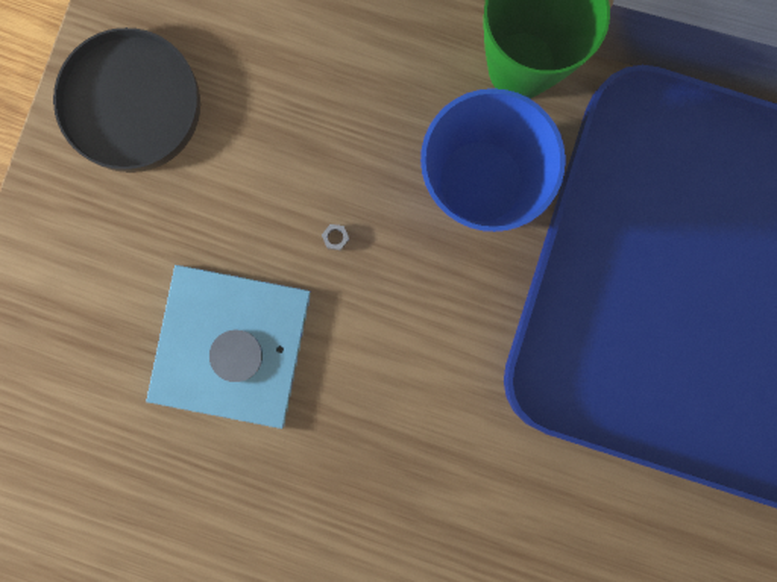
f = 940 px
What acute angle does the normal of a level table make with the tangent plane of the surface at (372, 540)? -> 90°
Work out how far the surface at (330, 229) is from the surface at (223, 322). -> 9.4 cm
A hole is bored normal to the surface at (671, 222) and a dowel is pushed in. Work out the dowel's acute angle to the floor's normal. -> 0°
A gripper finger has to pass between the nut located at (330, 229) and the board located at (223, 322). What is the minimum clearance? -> 3.1 cm
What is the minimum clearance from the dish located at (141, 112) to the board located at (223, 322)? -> 6.8 cm
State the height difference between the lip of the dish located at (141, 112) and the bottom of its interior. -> 1.3 cm
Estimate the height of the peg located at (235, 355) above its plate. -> 0.6 cm
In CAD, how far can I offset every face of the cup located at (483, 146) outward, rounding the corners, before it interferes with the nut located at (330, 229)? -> 6.5 cm
